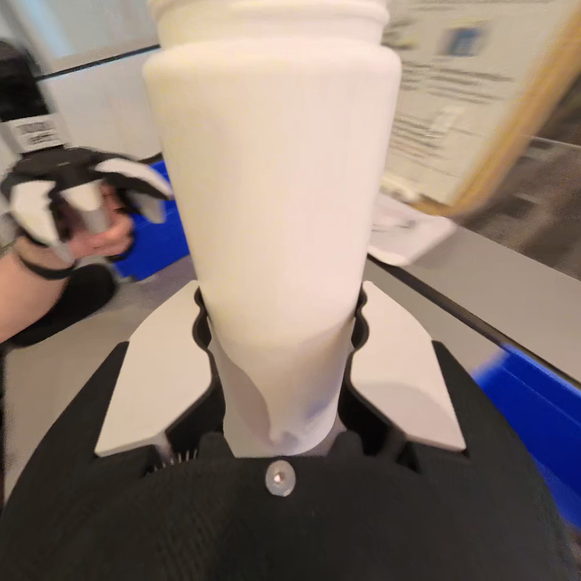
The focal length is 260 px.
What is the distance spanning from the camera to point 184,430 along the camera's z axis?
0.06 meters

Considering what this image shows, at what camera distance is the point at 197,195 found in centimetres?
7.0

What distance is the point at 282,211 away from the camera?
0.07 meters

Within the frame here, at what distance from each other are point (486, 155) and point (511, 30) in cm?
9.7

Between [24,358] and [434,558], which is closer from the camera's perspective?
[434,558]

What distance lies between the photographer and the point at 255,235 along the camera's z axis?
7.2 cm

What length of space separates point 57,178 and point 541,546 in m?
0.36

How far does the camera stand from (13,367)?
405 millimetres

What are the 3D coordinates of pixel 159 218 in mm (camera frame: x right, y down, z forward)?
(-142, -78, 283)

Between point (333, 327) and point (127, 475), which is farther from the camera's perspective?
point (333, 327)

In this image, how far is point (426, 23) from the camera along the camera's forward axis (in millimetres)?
285

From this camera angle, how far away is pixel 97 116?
2197mm

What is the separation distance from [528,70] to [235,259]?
0.33 meters

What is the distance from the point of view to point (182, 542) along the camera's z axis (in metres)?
0.04

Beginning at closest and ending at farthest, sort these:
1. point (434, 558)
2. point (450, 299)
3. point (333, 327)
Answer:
point (434, 558) < point (333, 327) < point (450, 299)

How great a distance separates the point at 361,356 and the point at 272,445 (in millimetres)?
95

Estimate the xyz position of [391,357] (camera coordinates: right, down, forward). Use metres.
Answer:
(0.032, 0.021, 0.083)

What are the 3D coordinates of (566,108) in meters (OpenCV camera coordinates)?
(2.343, -1.539, 2.305)

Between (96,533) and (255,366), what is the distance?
69mm

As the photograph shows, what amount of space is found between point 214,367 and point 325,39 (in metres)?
0.08

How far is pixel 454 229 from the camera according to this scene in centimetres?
48.6

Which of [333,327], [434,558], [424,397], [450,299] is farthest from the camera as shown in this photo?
[450,299]
